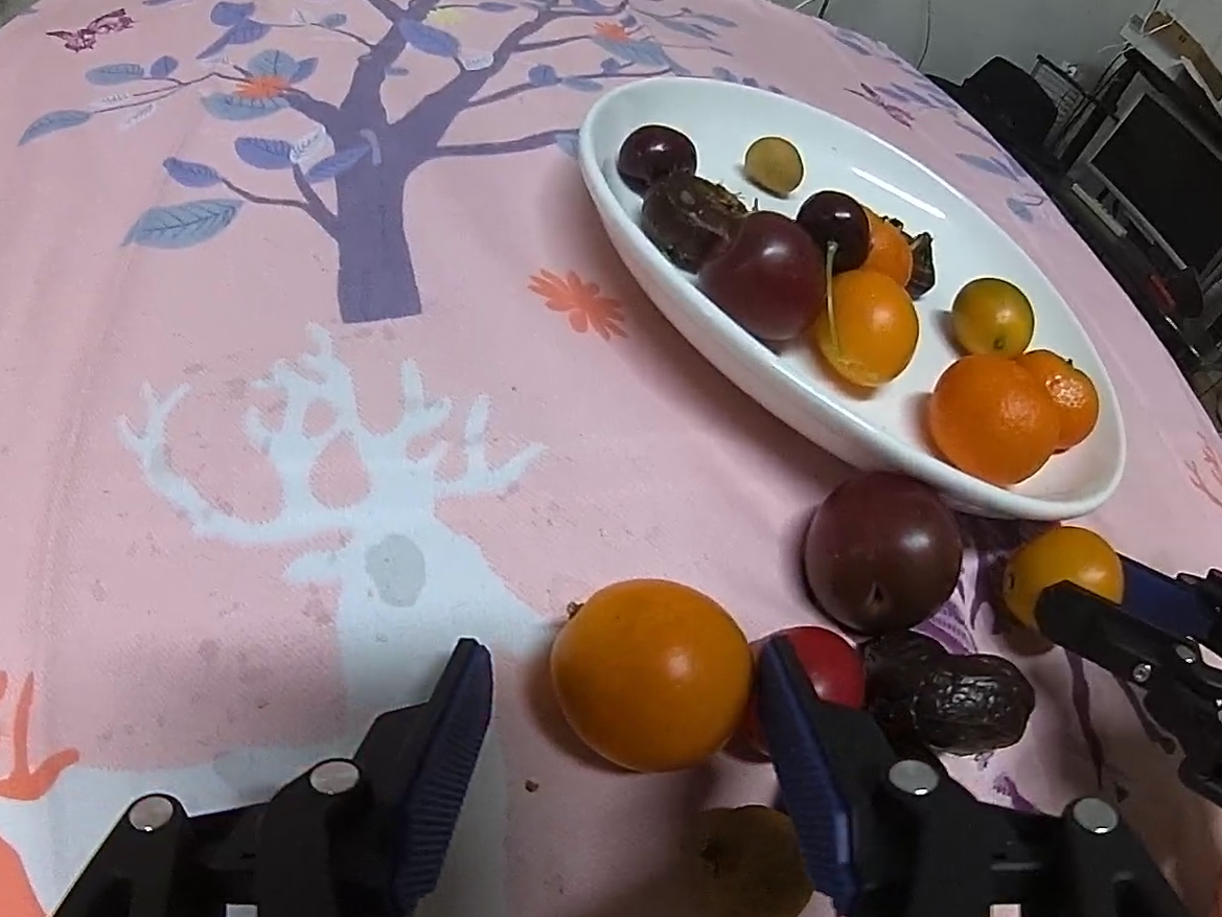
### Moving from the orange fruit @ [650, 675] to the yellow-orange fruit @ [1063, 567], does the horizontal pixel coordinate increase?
yes

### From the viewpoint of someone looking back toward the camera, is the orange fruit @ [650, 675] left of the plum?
no

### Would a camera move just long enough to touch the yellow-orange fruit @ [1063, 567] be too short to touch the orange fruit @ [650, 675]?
no

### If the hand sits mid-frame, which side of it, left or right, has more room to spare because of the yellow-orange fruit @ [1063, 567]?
left

